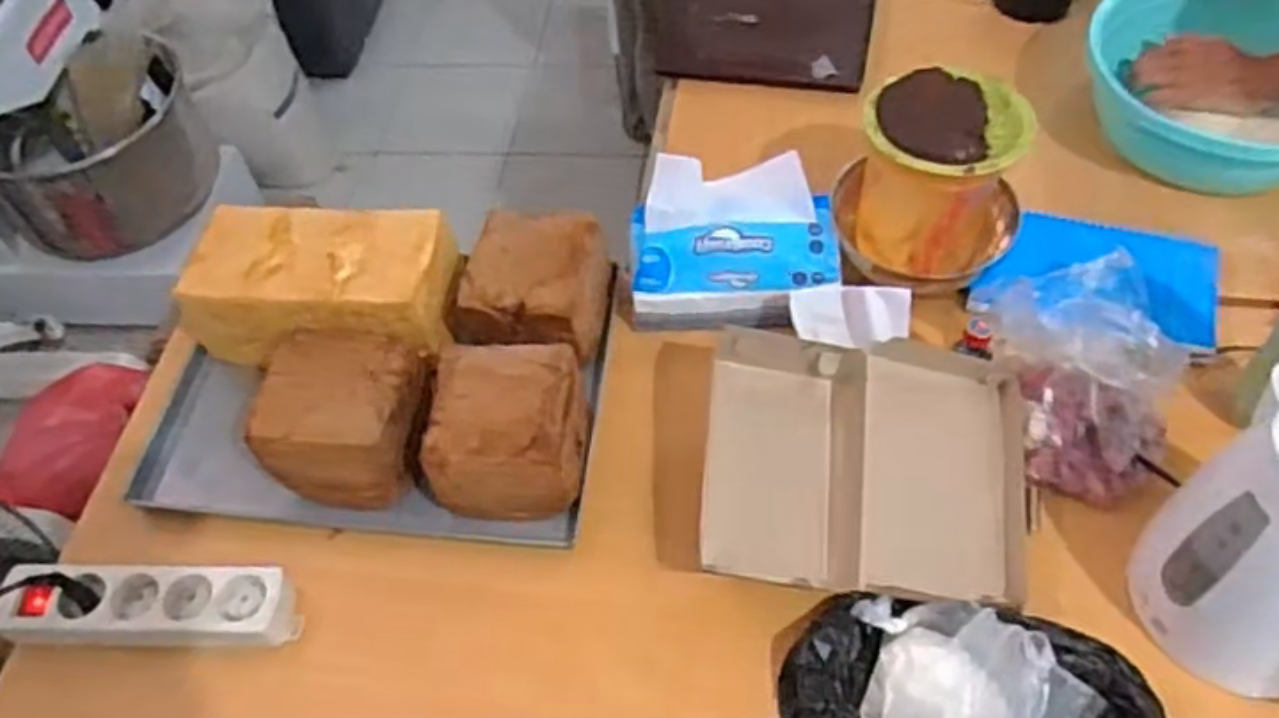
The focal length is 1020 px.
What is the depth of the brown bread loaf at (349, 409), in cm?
85.4
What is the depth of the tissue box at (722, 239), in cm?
92.3
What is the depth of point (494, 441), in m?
0.78
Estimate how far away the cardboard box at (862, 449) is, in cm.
82.3
